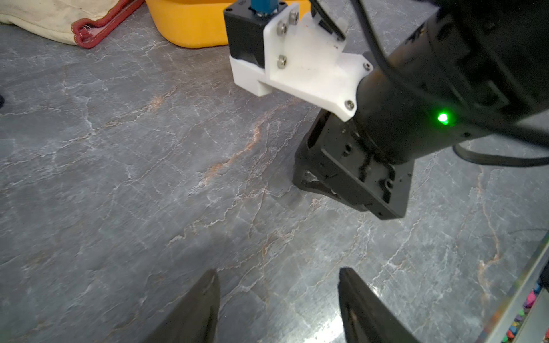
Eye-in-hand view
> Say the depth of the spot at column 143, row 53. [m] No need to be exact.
The spot at column 143, row 53 lies at roughly 0.24 meters from the camera.
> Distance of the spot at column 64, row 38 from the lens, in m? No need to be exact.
The range from the camera to the spot at column 64, row 38 is 0.21 meters.
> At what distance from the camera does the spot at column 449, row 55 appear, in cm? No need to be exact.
The spot at column 449, row 55 has a depth from the camera of 7 centimeters.
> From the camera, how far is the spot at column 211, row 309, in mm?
Along the camera's viewing axis, the spot at column 211, row 309 is 88 millimeters out.
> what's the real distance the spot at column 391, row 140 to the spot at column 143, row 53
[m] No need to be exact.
The 3D distance between the spot at column 391, row 140 and the spot at column 143, row 53 comes to 0.29 meters.
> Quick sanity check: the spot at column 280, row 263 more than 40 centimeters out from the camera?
no
